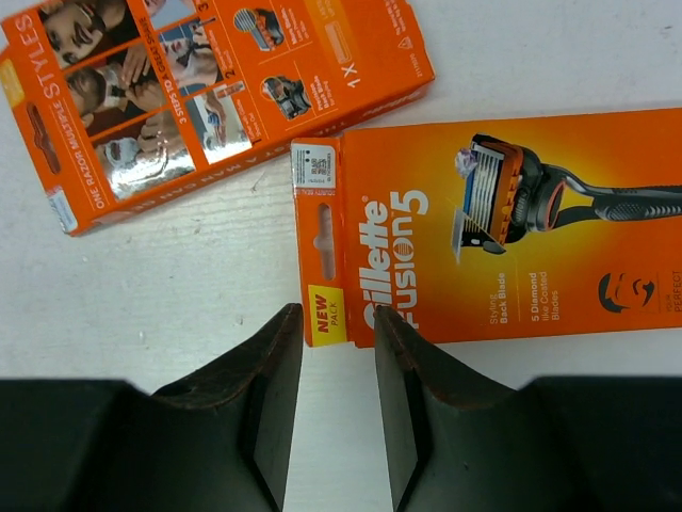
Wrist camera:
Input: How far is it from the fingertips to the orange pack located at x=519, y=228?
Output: 9.9 cm, roughly.
